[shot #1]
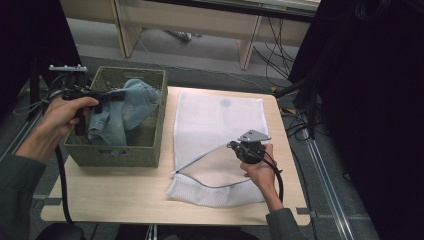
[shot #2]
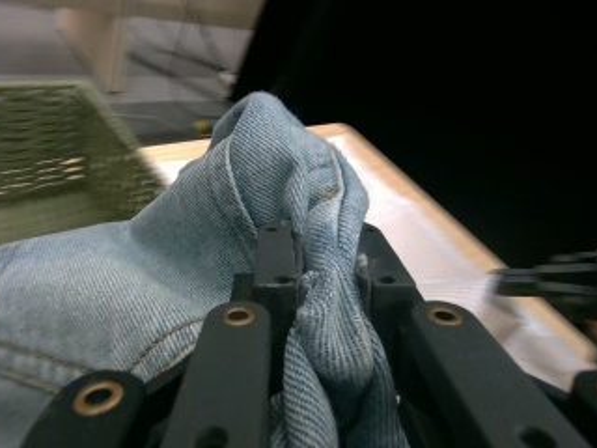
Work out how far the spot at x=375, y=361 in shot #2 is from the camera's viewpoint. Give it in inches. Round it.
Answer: Its depth is about 3 in.
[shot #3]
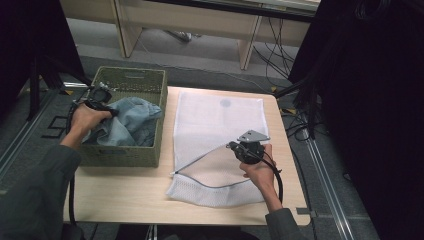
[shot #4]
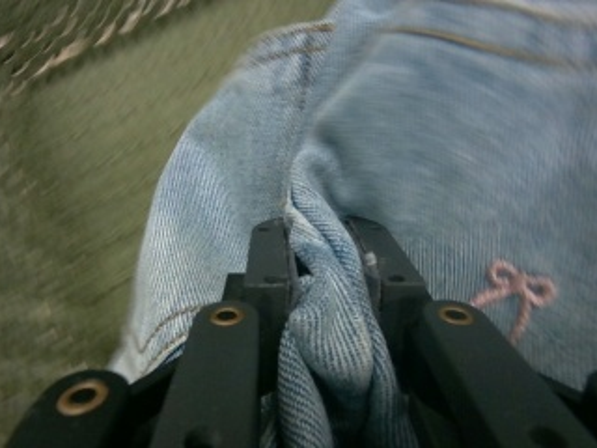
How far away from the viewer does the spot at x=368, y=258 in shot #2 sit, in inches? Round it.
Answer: About 4 in.
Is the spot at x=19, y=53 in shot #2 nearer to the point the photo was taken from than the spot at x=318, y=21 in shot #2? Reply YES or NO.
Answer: NO
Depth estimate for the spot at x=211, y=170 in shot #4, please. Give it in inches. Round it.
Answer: It's 5 in away.
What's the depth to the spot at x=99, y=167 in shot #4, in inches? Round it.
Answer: The depth is 10 in.
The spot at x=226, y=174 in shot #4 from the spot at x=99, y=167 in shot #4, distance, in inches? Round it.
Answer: About 6 in, straight-line.
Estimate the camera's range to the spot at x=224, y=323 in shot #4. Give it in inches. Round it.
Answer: Close to 3 in.
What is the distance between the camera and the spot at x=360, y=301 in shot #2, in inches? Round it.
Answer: Close to 3 in.
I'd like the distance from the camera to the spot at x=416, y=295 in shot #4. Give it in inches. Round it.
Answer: It's roughly 3 in from the lens.
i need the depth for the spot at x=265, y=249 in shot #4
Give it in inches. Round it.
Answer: Its depth is about 4 in.
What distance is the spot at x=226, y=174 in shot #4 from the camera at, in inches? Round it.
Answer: Its depth is about 5 in.
